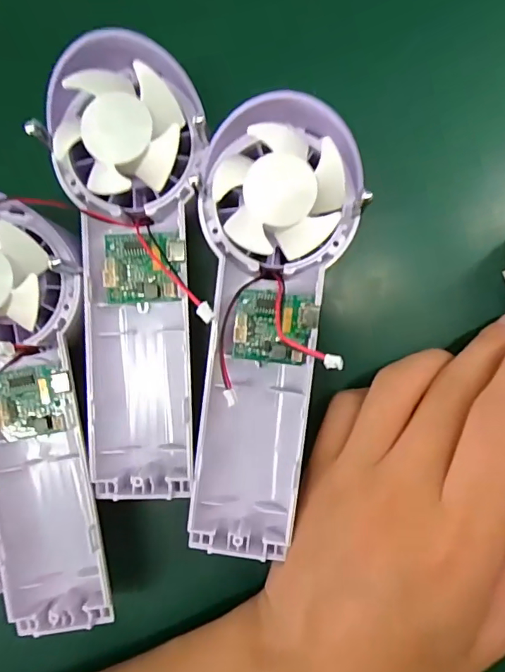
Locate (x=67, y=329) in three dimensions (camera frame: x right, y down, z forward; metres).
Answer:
(-0.076, -0.003, 0.196)

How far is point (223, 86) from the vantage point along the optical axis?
0.491 meters

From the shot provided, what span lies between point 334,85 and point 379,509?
490 millimetres

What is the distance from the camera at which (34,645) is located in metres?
0.313

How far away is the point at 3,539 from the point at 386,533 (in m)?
0.152

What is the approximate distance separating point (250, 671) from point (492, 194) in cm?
52.0

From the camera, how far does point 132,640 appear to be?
0.213 meters

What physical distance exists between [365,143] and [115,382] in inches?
17.91

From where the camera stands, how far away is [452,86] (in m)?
0.513

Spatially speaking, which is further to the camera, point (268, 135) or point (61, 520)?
point (61, 520)

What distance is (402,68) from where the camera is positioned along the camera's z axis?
0.517 meters

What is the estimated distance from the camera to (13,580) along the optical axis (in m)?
0.194

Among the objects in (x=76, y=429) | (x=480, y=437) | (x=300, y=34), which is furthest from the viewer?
(x=300, y=34)

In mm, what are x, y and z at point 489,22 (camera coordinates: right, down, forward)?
(240, -317, 483)

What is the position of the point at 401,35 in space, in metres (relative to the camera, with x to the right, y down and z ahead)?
(0.158, -0.319, 0.507)

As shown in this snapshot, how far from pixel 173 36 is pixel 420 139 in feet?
0.928

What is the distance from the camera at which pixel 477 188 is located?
0.529 meters

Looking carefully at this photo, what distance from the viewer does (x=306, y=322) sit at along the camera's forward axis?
0.191 m

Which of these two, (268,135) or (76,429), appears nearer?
(268,135)

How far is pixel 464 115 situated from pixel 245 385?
0.472m

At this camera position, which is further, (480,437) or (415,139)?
(415,139)

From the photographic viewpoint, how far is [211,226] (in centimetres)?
19.2

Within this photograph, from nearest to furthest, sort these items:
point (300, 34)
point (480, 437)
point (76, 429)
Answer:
point (480, 437), point (76, 429), point (300, 34)
